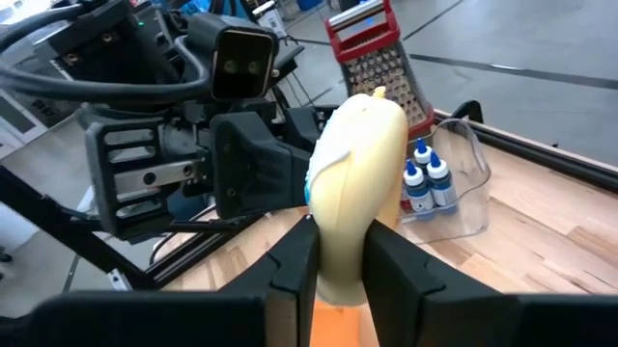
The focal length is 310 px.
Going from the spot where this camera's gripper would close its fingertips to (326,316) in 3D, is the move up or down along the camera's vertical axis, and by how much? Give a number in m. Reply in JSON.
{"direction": "down", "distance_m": 0.198}

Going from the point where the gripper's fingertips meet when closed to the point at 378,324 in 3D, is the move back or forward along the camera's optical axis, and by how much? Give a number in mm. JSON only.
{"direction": "back", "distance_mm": 23}

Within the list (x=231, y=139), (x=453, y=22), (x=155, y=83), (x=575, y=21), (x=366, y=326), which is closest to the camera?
(x=231, y=139)

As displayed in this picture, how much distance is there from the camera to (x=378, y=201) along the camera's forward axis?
0.09 metres

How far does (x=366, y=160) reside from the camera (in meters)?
0.09

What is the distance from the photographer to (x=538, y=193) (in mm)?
479

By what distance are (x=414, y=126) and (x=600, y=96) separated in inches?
76.83

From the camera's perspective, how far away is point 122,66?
210 millimetres

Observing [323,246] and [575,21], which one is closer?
[323,246]

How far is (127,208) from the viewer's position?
163mm

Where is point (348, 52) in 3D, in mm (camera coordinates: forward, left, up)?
(539, -65, 209)

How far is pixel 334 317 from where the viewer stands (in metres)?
0.47

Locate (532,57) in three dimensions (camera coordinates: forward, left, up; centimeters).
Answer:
(236.9, -167.9, 89.0)

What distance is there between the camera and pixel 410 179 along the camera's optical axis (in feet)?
1.57

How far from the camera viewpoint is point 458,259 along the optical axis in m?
0.46

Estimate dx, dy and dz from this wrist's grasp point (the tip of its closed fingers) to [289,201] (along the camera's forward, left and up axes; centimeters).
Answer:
(5.7, 2.2, 0.4)

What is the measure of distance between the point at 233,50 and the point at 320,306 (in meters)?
0.42

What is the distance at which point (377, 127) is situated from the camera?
0.09 meters

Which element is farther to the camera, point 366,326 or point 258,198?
point 366,326

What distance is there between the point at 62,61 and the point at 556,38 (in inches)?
125.13

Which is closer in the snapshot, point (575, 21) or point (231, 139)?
point (231, 139)

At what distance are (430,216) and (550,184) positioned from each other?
184mm

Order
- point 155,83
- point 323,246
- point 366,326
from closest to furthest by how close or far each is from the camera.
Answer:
1. point 323,246
2. point 155,83
3. point 366,326

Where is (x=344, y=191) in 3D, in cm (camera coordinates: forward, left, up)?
(8.8, -0.9, -0.5)

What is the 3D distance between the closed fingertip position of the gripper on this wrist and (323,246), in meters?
0.02

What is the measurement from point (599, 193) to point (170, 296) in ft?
1.91

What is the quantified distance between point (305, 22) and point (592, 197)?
486.0 centimetres
